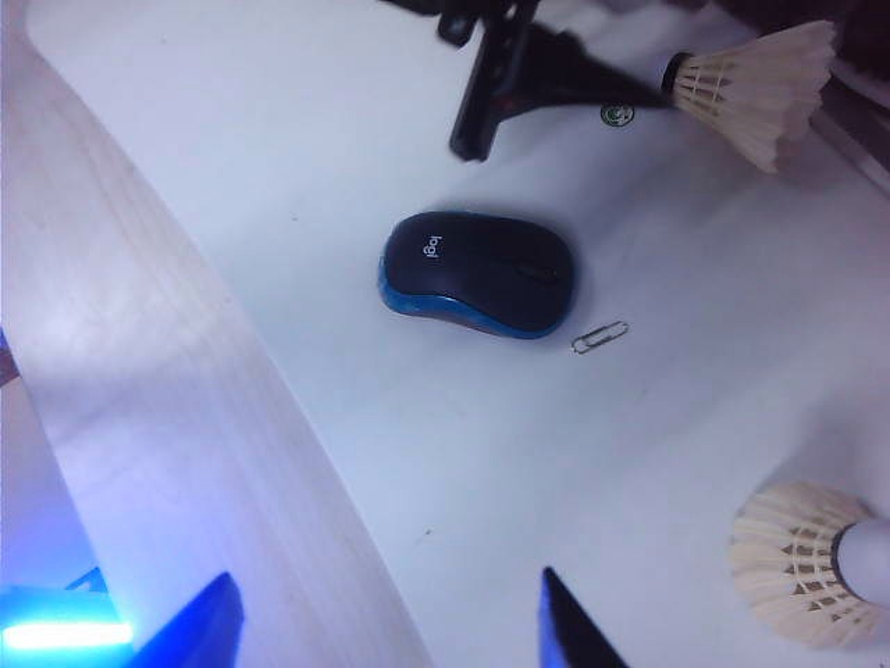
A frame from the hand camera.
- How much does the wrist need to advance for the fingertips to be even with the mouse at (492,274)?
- 20.1 centimetres more.
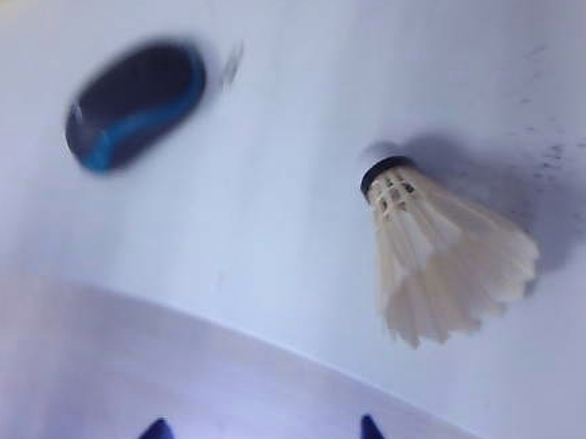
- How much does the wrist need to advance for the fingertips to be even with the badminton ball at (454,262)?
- 13.3 centimetres more.
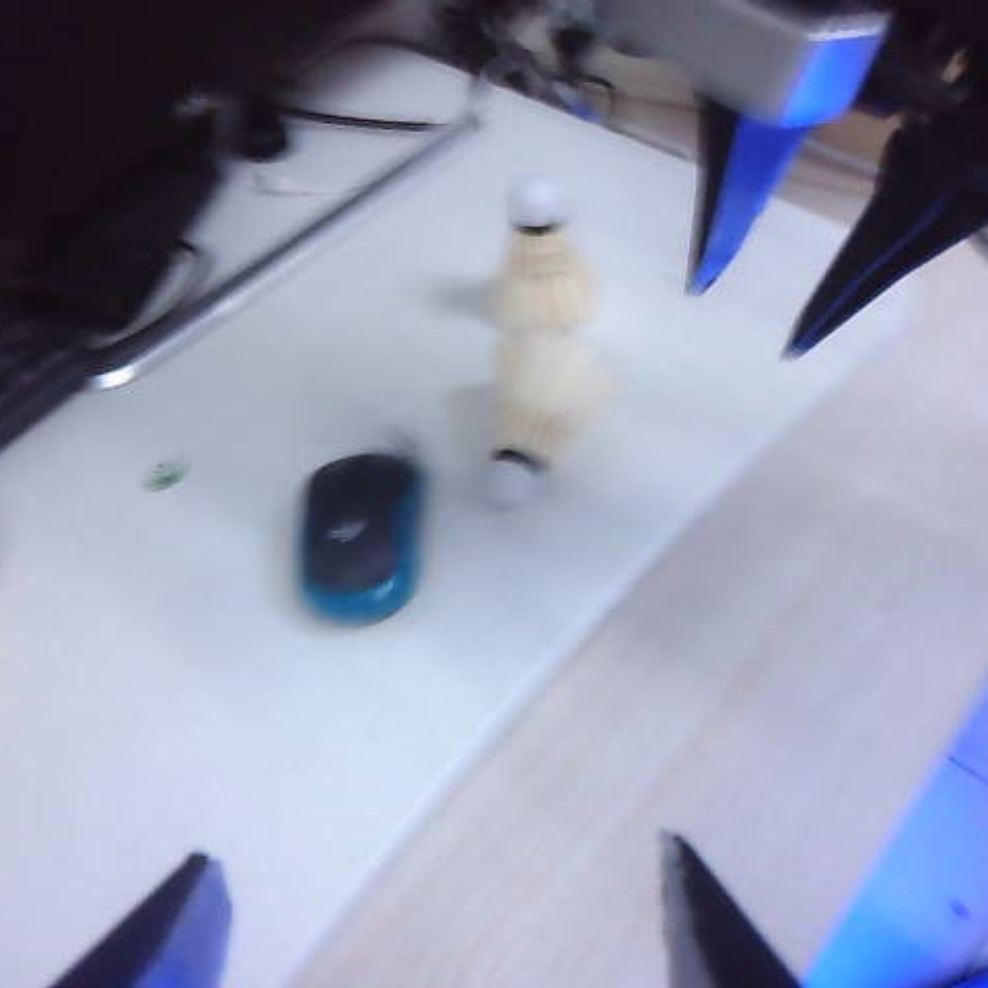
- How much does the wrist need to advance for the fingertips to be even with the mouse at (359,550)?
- 28.9 centimetres more.
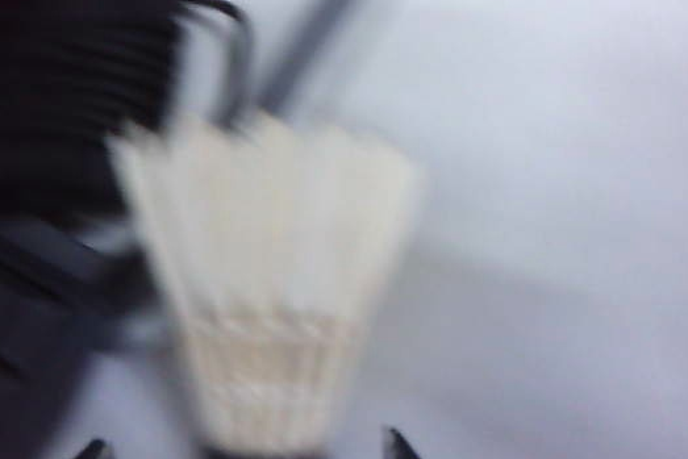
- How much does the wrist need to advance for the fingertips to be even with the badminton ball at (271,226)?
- 3.1 centimetres more.
